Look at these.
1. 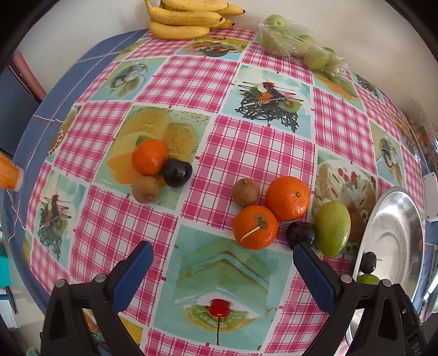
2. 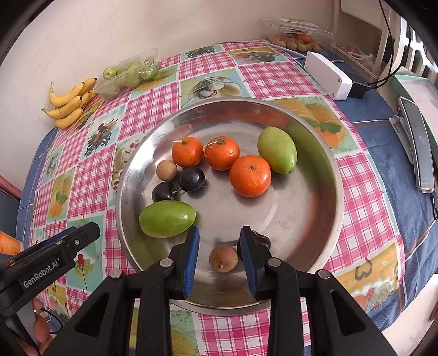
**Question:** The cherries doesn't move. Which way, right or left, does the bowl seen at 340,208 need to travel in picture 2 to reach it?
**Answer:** left

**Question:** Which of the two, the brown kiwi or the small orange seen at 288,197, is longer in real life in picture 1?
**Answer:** small orange

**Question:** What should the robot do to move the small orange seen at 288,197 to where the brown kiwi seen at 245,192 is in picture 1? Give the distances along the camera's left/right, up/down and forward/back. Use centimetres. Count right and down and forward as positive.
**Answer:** (-3.3, -0.4, 1.1)

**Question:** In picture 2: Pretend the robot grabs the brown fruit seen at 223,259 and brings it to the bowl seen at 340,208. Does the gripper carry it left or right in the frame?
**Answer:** right

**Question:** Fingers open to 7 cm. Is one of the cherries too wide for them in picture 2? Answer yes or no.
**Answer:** No

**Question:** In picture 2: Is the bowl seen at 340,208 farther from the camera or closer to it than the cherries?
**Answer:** closer

